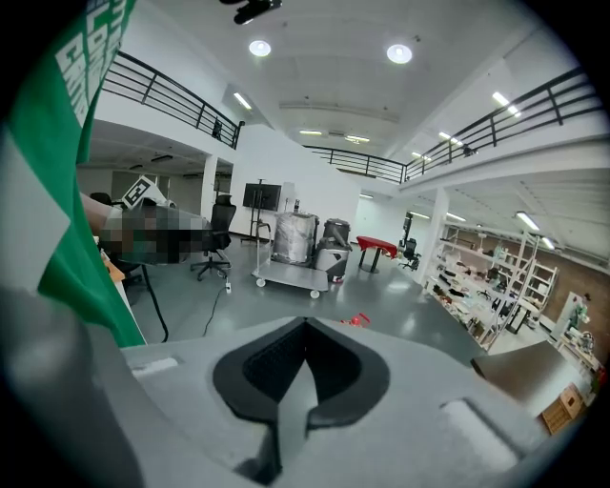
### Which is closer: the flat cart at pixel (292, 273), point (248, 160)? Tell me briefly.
The flat cart at pixel (292, 273).

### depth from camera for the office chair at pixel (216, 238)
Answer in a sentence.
That's 186 centimeters.

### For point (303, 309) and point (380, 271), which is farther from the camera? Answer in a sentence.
Point (380, 271), it's more distant.

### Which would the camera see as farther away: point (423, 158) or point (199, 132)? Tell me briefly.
Farther: point (423, 158)

